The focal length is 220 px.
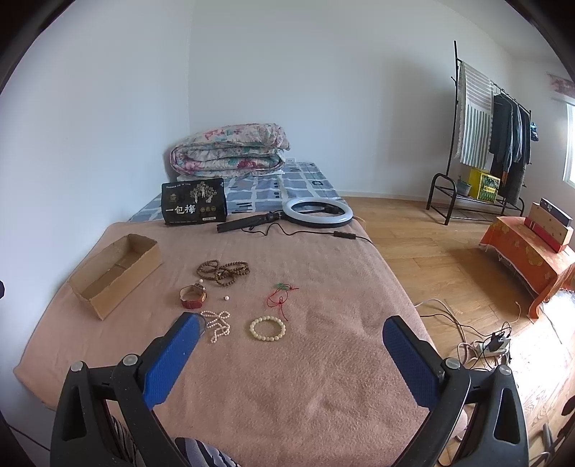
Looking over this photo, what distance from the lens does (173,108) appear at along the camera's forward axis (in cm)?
115.2

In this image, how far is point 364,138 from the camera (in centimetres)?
165.0

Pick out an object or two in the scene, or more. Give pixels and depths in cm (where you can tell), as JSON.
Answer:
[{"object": "loose pearl", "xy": [226, 297], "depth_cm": 43.7}, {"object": "empty cardboard tray", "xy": [115, 273]}, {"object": "red-strapped watch", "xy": [193, 296], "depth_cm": 43.9}, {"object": "orange-covered stand", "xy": [532, 251]}, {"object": "cream bead bracelet", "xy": [267, 328]}, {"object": "white pearl strand", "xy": [219, 322]}]

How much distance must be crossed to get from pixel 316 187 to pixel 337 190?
2.786 ft

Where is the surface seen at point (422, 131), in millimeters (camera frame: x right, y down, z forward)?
(1252, -1107, 1581)

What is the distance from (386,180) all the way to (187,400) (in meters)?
2.12

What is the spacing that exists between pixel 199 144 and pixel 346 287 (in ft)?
3.87

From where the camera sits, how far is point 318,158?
5.721ft

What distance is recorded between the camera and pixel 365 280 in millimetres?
493

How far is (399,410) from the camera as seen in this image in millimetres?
236

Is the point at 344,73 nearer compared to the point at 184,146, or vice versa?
the point at 184,146

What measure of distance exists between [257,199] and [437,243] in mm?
1212

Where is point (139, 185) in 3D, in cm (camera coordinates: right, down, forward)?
(-77.2, -33.1, 92.0)

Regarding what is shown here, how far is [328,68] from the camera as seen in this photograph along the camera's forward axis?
1.31m

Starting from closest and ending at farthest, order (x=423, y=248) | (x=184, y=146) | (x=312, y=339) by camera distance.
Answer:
1. (x=312, y=339)
2. (x=184, y=146)
3. (x=423, y=248)

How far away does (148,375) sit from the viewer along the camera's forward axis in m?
0.06

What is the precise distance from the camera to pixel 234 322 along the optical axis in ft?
1.28

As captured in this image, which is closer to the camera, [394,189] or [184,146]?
[184,146]
